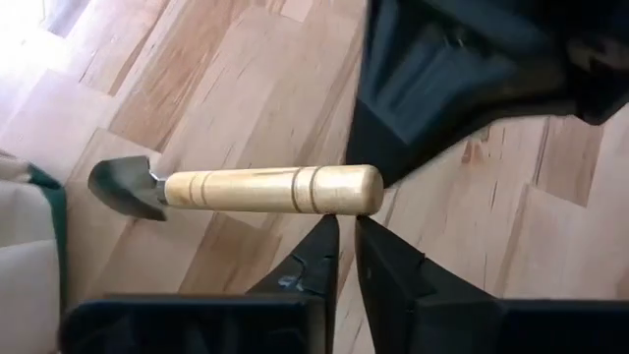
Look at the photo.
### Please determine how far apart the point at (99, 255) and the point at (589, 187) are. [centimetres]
30.9 cm

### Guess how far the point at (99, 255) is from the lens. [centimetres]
17.8 cm

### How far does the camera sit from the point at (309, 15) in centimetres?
21.7 cm

